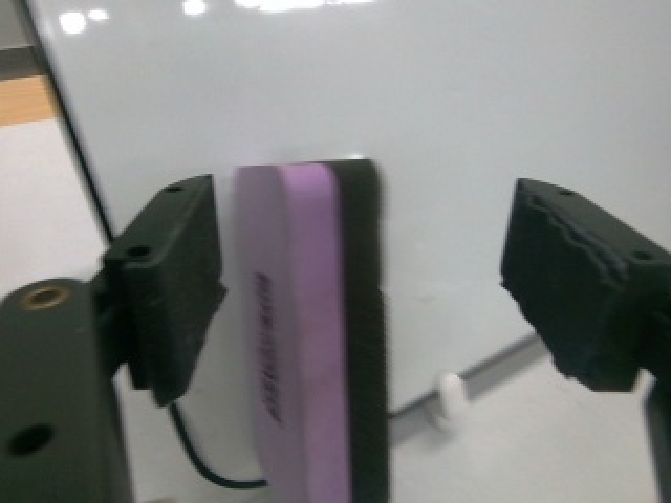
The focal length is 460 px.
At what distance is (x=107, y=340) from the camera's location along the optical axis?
0.243 ft

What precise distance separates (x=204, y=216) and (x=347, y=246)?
0.117 ft

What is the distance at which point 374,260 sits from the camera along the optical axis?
0.12 meters

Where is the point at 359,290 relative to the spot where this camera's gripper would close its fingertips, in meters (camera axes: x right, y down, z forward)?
(0.001, 0.015, 0.009)

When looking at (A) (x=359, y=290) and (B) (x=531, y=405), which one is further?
(B) (x=531, y=405)

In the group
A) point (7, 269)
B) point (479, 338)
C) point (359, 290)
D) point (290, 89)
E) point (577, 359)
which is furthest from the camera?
point (7, 269)

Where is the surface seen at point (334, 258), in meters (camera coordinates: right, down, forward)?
(0.000, 0.002, 0.114)

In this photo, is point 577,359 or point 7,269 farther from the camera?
point 7,269

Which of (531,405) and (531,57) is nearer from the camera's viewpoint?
(531,57)

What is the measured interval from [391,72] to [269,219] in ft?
0.28

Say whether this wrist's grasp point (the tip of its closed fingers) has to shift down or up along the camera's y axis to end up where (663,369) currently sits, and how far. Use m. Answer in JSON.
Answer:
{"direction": "down", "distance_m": 0.025}

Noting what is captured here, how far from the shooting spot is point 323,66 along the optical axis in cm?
15.9

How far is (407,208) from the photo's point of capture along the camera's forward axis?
0.18 m

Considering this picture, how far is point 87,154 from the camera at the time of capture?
13.1 cm

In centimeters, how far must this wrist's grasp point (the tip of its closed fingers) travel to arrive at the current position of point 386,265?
7.7

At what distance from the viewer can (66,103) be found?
0.415ft

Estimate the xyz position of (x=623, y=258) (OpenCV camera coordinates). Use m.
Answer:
(0.050, 0.001, 0.078)

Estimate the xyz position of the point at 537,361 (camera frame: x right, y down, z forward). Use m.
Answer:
(0.112, 0.061, 0.252)

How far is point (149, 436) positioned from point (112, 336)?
0.502ft

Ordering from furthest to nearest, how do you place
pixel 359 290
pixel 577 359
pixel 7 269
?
pixel 7 269, pixel 359 290, pixel 577 359

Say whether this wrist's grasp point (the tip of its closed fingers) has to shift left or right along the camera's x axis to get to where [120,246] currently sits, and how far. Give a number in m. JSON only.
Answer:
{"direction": "left", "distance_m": 0.042}

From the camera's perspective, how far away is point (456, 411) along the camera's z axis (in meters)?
0.20

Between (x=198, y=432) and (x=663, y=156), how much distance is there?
28.1cm

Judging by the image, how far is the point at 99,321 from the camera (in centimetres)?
7.3

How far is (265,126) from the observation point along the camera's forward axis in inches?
6.02

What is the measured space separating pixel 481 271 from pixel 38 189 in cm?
27.1
